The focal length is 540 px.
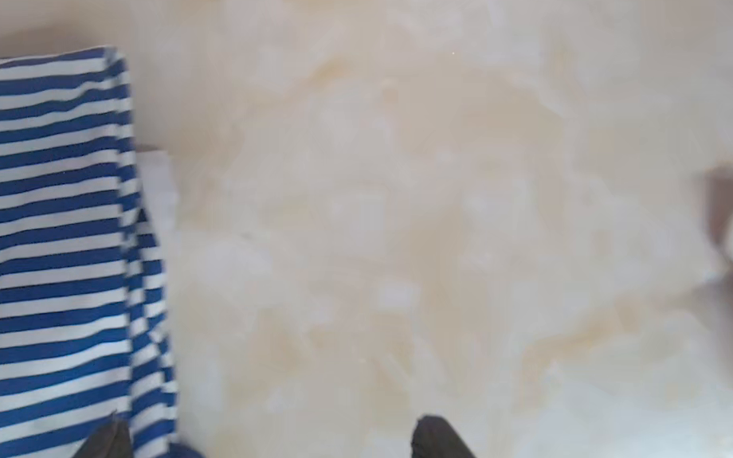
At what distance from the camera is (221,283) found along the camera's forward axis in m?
0.204

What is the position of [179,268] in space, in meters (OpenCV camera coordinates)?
(-0.073, 0.014, 0.201)

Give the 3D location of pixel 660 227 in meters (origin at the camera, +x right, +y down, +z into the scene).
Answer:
(0.109, -0.003, 0.233)

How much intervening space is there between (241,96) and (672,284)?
178 millimetres

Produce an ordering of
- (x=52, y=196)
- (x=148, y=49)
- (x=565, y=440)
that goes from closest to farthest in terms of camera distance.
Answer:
(x=52, y=196), (x=148, y=49), (x=565, y=440)

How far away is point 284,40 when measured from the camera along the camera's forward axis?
8.26 inches

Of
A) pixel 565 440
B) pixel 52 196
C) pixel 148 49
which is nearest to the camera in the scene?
pixel 52 196

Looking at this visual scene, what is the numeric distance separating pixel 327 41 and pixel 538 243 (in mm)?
111

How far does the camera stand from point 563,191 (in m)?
0.228

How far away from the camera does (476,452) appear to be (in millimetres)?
219

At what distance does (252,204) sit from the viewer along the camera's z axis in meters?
0.206

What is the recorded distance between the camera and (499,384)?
0.727 feet

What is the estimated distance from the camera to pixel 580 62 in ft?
0.755

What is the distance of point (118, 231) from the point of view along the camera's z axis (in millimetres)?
178

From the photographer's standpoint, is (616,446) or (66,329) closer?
(66,329)

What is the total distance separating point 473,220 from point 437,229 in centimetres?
1.4

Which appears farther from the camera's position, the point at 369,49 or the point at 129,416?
the point at 369,49

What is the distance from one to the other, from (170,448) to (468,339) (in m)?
0.117

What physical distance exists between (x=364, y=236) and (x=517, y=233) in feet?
0.193

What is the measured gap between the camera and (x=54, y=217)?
17.3cm

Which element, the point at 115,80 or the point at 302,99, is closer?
the point at 115,80

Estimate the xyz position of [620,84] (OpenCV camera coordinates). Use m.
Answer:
(0.098, -0.056, 0.233)

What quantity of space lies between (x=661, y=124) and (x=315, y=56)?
0.139 metres
